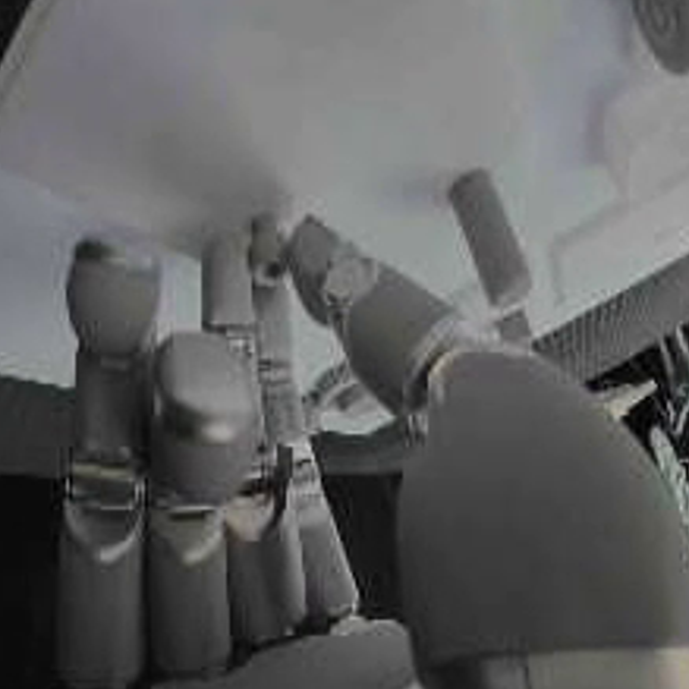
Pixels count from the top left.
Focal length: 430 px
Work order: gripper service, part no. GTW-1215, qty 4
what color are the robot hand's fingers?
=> Grey
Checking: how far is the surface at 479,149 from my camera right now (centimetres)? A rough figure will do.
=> 13 centimetres
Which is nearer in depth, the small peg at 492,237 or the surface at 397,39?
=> the surface at 397,39
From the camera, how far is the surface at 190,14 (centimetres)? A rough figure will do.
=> 7 centimetres
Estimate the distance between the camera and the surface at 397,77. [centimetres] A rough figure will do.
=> 10 centimetres
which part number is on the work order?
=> GTW-1215
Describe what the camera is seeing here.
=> A grey jointed robot hand, seen from the wrist, is reaching toward a pale surface with a small cylindrical peg near the thumb.
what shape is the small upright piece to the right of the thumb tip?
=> It's a short cylinder, like a small peg.
